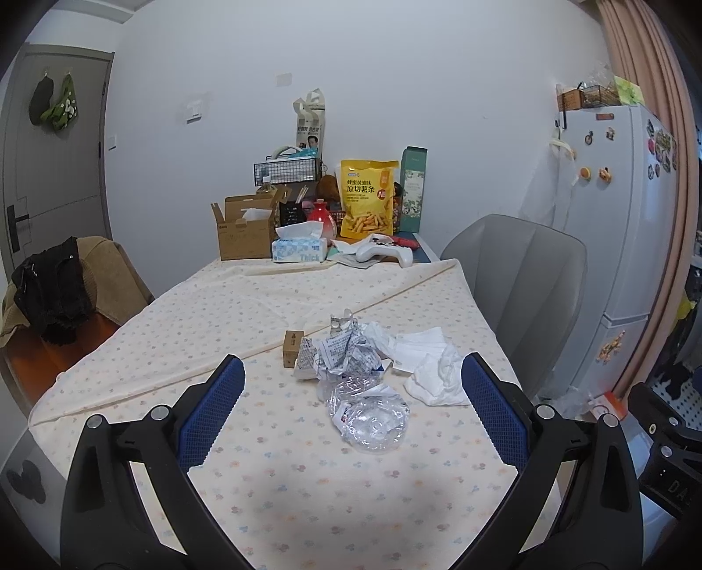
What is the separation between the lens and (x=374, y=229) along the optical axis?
37.33 inches

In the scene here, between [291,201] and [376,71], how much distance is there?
68.9 cm

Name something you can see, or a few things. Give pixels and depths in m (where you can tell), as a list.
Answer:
- cardboard box (246, 233): 0.716 m
- small brown box (293, 349)
- crushed clear plastic bottle (367, 417)

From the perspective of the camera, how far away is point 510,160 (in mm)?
997

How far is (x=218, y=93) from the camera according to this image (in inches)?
37.32

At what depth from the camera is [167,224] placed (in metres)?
1.202

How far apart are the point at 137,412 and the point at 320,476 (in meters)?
0.244

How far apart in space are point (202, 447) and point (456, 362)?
319mm

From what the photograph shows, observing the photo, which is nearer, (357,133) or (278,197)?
(278,197)

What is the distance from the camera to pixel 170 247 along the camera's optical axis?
4.100 feet

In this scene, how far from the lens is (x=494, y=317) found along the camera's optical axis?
71.4 cm

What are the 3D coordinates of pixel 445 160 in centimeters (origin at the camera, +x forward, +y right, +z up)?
(103.6, 41.1, 52.0)

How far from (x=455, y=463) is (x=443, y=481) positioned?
25mm

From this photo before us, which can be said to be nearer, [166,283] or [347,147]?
[347,147]

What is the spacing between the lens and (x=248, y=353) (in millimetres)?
364

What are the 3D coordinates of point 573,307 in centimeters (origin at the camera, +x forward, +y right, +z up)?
(44.3, 49.1, -5.9)

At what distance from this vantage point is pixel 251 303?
50.6cm

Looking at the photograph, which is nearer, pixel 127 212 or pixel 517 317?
pixel 517 317
